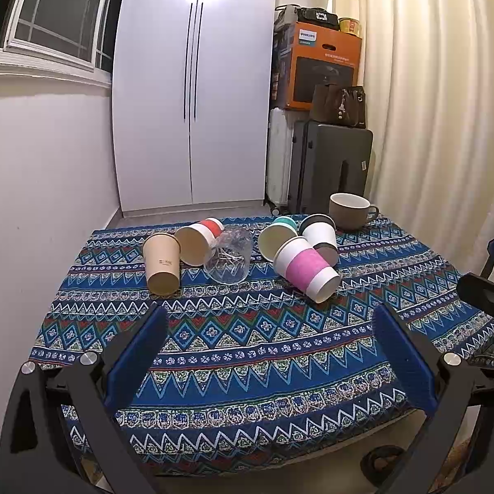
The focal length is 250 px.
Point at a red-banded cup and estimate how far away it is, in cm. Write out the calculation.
Pixel: (199, 238)
Endpoints: (195, 223), (208, 260)
Size in pixels = √((208 − 195)² + (260 − 223)²) = 39 px
True size ≈ 6.9 cm
Depth = focal length × true size / size in pixels = 250 × 6.9 / 39 = 44.2 cm
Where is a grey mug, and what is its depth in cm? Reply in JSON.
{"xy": [351, 210], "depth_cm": 55.8}
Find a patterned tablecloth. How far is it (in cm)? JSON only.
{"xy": [254, 355], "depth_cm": 28.4}
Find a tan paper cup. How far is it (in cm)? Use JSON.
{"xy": [162, 263], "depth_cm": 35.0}
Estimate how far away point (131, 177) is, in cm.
141.7
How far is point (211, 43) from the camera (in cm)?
116.6
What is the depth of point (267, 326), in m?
0.329
